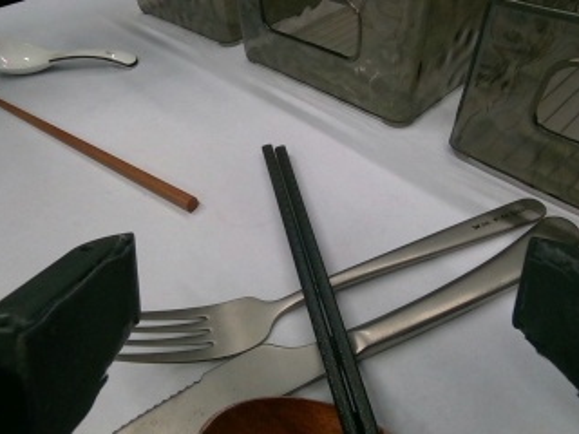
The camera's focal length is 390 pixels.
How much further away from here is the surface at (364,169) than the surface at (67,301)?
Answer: approx. 14.8 centimetres
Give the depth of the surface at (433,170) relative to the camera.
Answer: approx. 20.2 centimetres
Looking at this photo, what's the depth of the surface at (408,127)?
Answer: approx. 22.9 centimetres
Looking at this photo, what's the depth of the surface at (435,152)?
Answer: approx. 21.2 centimetres
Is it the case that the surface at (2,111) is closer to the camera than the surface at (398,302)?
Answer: no
